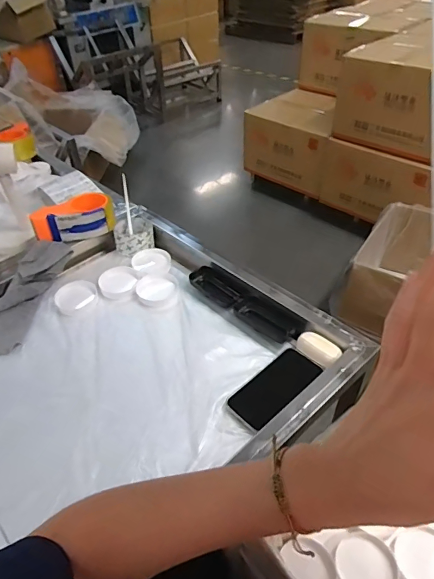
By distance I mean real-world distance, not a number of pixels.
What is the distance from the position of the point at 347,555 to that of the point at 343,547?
0.011 metres

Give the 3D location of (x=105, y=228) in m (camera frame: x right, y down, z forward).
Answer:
(-0.234, -0.128, 0.877)

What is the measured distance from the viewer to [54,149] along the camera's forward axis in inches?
61.33

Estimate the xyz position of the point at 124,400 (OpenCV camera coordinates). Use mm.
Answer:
(-138, 165, 619)

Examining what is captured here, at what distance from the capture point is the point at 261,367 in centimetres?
65.4

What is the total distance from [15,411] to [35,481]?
0.410 feet

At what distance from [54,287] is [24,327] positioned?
0.346 ft

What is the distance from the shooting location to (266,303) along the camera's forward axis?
732 millimetres

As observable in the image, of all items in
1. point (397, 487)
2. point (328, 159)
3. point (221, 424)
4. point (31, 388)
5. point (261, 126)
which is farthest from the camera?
point (261, 126)

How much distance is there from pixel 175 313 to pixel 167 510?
48.4cm

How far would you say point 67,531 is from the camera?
0.962 feet

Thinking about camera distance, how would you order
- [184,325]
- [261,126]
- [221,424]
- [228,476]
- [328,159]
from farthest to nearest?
[261,126], [328,159], [184,325], [221,424], [228,476]

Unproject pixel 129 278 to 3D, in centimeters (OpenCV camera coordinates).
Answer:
(-17.3, -2.2, 82.1)

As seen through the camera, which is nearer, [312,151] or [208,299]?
[208,299]

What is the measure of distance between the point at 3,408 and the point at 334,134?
1859 millimetres

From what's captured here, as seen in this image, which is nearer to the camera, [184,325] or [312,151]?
[184,325]

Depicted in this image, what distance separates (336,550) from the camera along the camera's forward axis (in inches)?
22.65

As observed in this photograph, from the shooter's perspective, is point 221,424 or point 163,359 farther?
point 163,359

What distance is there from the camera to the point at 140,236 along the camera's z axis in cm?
86.8

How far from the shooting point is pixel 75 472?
0.539 meters

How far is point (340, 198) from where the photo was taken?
2.084 m

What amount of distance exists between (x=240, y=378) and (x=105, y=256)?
42.6 cm

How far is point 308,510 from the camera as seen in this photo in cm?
26.6
